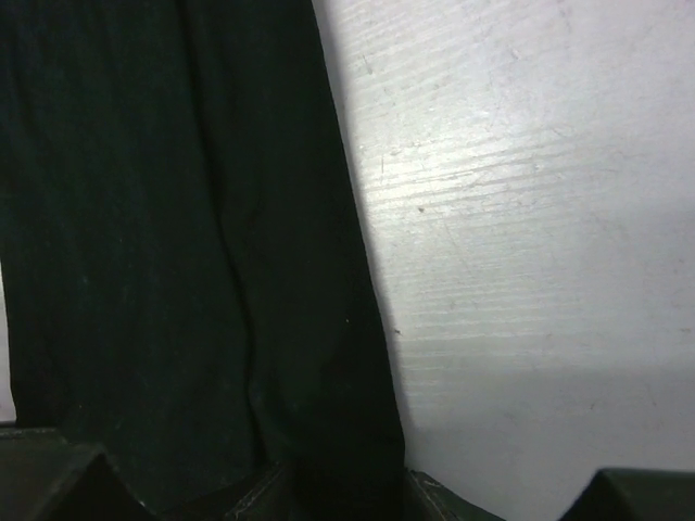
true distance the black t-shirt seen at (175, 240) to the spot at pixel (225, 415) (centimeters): 7.4
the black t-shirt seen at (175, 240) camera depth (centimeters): 16.9
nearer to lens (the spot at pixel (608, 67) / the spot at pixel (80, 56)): spot at pixel (608, 67)
